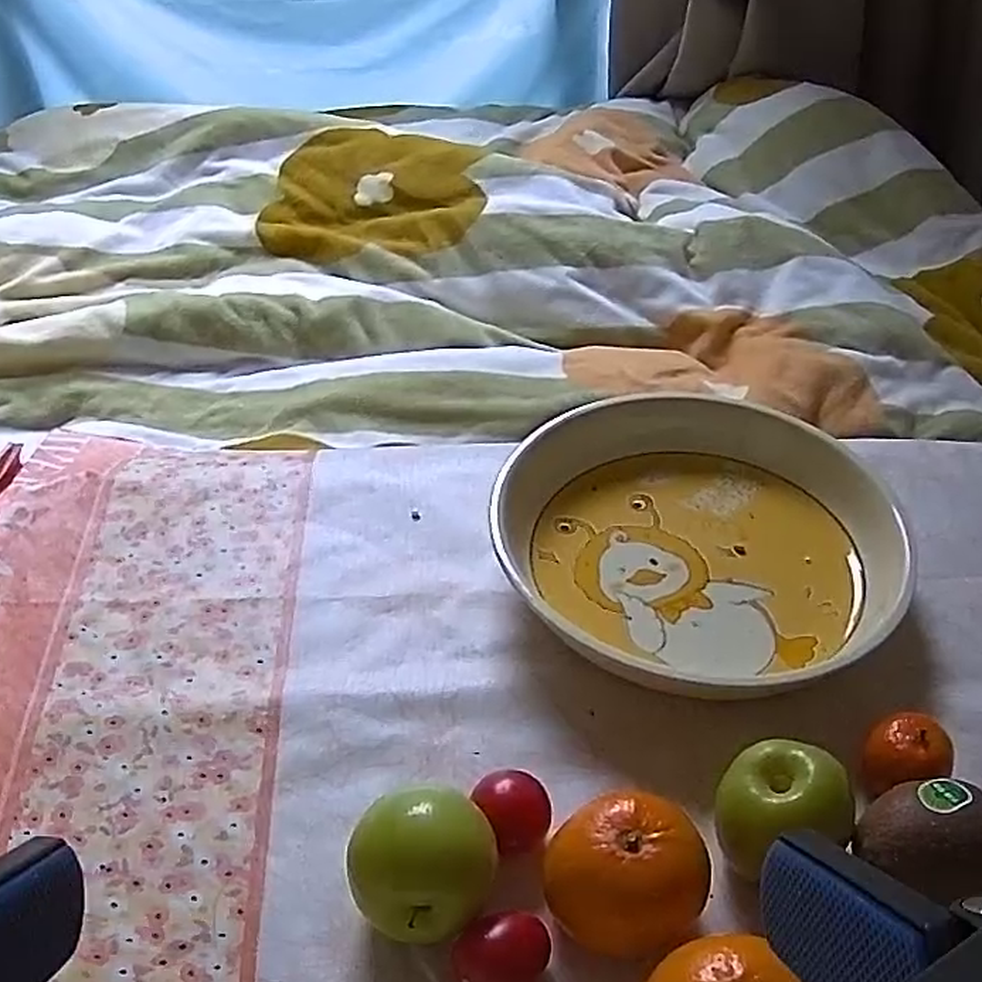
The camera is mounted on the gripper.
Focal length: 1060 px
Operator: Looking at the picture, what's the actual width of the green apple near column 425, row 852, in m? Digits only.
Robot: 0.050
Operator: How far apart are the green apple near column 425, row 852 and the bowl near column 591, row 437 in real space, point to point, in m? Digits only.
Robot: 0.264
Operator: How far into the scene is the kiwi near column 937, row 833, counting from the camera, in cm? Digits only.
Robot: 34.0
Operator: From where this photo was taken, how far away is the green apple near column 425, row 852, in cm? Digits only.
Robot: 34.7
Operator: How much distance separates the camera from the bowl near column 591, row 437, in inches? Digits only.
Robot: 20.9
